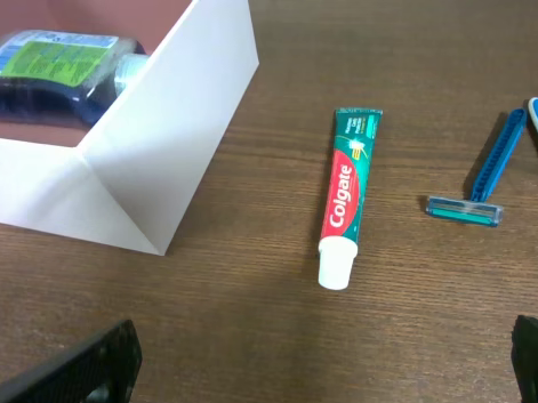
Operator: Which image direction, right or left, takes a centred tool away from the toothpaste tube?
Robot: left
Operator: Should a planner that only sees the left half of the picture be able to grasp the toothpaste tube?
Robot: no
